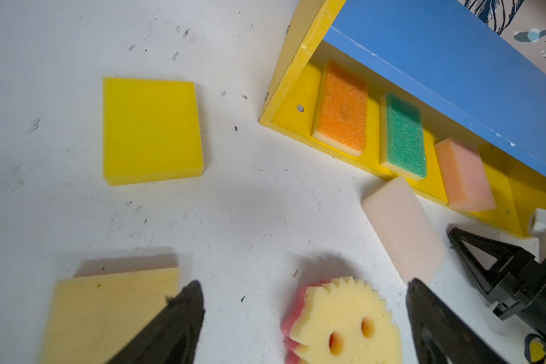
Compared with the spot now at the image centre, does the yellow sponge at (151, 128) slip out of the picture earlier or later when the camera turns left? later
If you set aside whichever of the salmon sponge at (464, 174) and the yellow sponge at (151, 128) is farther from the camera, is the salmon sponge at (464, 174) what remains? no
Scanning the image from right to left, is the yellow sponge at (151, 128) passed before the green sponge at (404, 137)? no
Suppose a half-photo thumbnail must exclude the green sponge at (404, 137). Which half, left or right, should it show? left
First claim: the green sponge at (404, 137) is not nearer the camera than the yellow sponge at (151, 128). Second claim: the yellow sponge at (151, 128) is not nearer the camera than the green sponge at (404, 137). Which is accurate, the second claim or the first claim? the first claim
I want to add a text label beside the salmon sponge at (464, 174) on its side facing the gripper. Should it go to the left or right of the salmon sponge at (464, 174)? left
